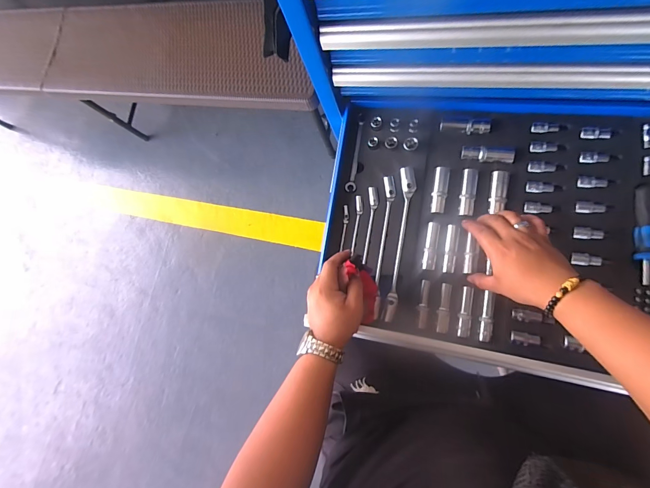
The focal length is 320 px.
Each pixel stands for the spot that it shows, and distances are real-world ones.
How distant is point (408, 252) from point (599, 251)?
0.27 m

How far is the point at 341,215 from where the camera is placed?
565 millimetres

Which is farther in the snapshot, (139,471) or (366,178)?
(139,471)

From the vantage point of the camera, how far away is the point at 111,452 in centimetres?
134.0

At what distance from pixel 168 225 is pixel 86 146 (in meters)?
0.55

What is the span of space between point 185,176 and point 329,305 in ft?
3.77

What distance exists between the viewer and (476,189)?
1.693ft

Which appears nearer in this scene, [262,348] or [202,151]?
[262,348]

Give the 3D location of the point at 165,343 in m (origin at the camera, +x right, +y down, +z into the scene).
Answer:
(-0.647, 0.402, 1.294)

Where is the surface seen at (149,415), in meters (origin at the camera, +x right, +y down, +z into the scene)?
(-0.712, 0.692, 1.289)

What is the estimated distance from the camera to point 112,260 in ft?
4.59

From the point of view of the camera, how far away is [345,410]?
0.47m

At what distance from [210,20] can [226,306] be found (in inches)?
37.00

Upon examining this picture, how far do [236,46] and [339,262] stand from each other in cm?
78.9

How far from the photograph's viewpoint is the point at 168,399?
126.0 centimetres

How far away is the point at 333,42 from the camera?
42.5 cm

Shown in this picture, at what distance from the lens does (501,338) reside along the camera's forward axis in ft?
1.57

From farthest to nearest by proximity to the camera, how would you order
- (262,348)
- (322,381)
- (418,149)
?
(262,348) > (418,149) > (322,381)

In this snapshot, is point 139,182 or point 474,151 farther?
point 139,182

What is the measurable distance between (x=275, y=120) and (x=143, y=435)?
1.36 m

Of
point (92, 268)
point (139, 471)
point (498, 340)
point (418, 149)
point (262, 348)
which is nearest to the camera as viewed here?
point (498, 340)

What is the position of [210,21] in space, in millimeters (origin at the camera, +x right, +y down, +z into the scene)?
(-325, -633, 905)

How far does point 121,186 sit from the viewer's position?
1395mm
